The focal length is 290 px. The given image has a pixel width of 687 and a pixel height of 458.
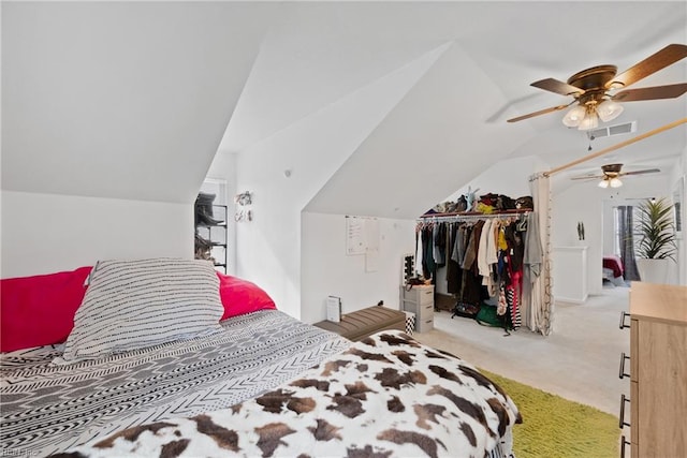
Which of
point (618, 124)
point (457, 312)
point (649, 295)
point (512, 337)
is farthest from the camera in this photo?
point (457, 312)

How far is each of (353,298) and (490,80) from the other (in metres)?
2.46

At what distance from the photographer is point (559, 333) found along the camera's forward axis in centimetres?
369

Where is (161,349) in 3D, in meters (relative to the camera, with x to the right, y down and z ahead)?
(-0.83, 0.55, 1.31)

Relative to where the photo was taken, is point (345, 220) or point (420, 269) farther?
point (420, 269)

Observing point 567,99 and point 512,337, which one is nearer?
point 567,99

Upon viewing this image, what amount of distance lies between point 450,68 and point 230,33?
142 cm

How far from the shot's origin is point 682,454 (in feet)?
3.39

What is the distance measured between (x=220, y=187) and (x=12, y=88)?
249 cm

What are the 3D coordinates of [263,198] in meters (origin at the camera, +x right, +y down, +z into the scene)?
(-0.93, -0.35, 3.35)

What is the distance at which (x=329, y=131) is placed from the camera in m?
2.60

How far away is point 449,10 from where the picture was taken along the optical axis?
152cm

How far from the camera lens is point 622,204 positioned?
7.07m

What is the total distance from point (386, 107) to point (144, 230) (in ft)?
6.55

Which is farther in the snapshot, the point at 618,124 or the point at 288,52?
the point at 618,124

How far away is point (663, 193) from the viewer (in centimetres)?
548

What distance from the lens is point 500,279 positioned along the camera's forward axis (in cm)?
386

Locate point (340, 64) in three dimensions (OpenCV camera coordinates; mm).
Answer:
(-18, -1116, 1966)

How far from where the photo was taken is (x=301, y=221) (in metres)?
2.87

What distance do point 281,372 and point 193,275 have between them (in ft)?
2.60

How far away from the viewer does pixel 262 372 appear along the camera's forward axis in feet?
3.72

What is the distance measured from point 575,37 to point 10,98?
294 centimetres

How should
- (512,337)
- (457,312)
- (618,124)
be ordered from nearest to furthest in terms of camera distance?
(618,124) < (512,337) < (457,312)
